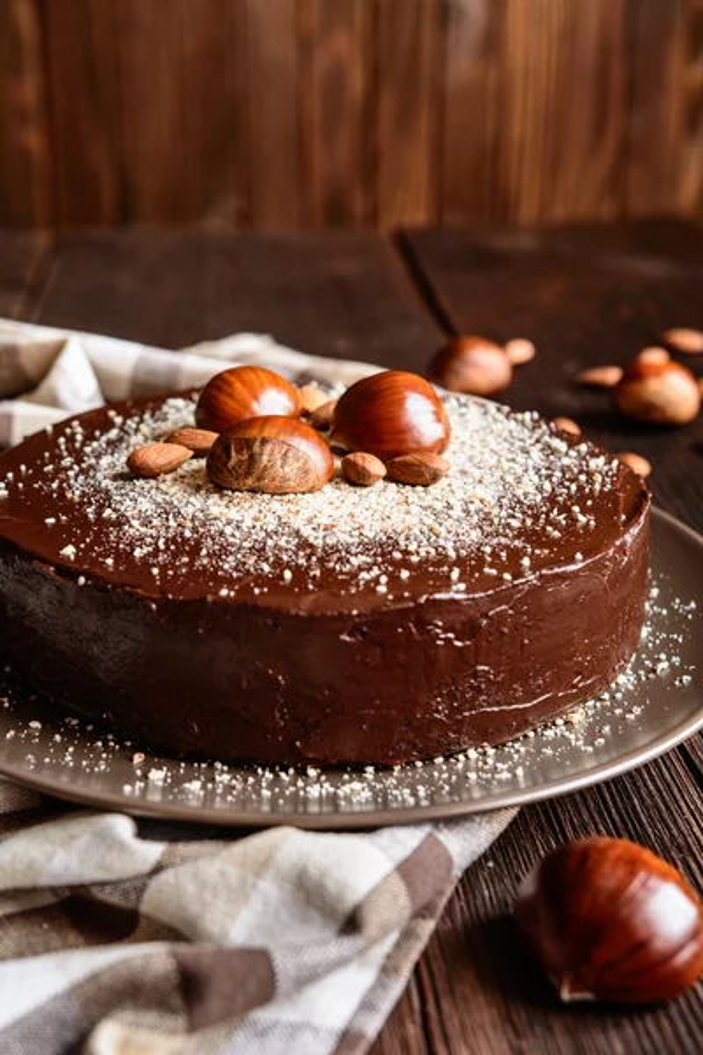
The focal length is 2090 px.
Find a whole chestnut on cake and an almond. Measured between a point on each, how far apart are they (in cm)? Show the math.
Whole chestnut on cake: at (271, 458), depth: about 58.1 cm
Almond: at (157, 459), depth: about 60.0 cm
Difference in the image plane: about 3.4 cm
Depth difference = 60.0 - 58.1 = 1.9 cm
Straight-line distance = sqrt(difference in the image plane^2 + depth difference^2) = sqrt(3.4^2 + 1.9^2) = 3.9 cm
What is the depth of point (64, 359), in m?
0.759
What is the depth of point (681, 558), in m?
0.656
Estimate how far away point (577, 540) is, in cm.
57.2
